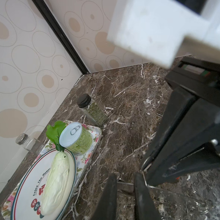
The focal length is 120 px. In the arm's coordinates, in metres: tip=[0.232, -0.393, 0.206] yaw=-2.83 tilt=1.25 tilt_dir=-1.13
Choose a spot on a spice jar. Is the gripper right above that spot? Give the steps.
Spice jar: pixel (92, 111)
Going straight down, the gripper lands at: (164, 210)
Error right in the picture ≈ -0.154 m
Error up in the picture ≈ 0.224 m
Picture right, in the arm's axes = (cos(yaw), sin(yaw)) = (cos(-2.83), sin(-2.83)) = (-0.952, -0.307)
Picture up, in the arm's axes = (-sin(yaw), cos(yaw)) = (0.307, -0.952)
Move = error right × picture right + error up × picture up = -0.154 × (-0.952, -0.307) + 0.224 × (0.307, -0.952) = (0.215, -0.166) m
New position = tip + move = (0.232, -0.393) + (0.215, -0.166) = (0.447, -0.559) m
Length of the move = √(0.215² + (-0.166)²) = 0.272 m
Lined up (within 0.02 m)? 0.272 ≥ 0.02, so no
